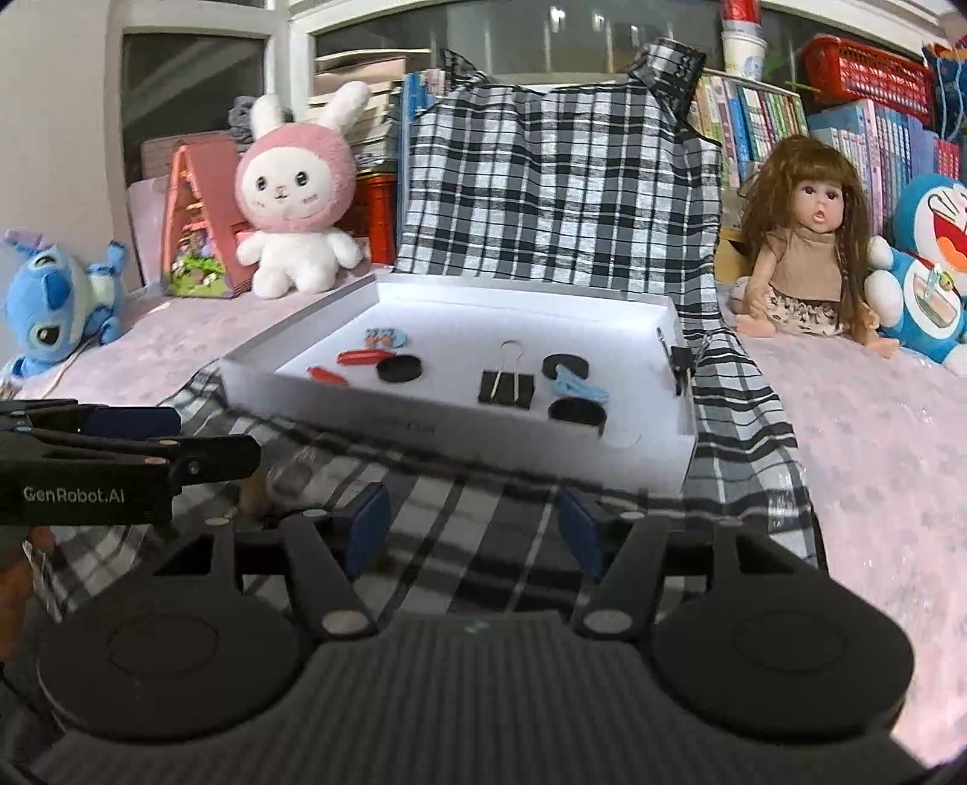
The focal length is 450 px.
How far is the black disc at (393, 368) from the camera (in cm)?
33.3
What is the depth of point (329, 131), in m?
0.487
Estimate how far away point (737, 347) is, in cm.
34.6
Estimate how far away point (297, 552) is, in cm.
7.4
